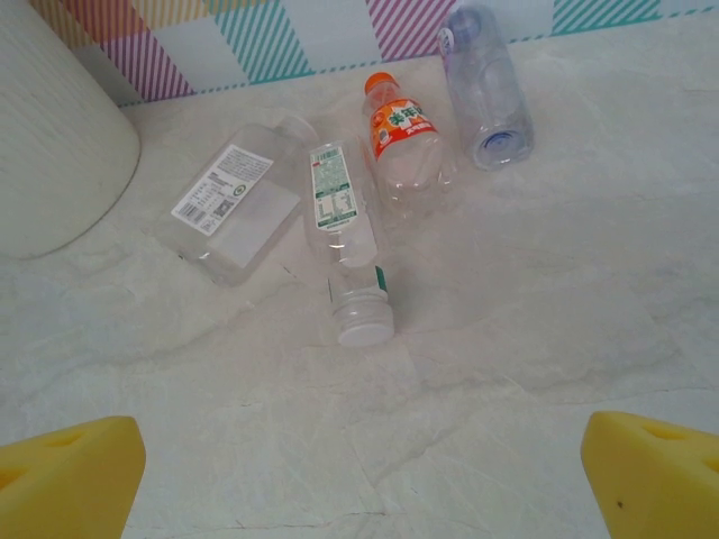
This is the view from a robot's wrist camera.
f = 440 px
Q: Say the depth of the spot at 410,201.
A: 329 mm.
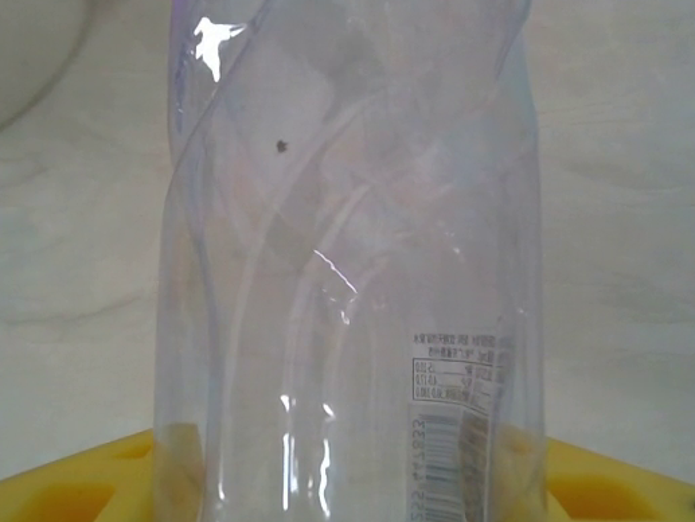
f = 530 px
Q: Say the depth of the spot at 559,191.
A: 265 mm.
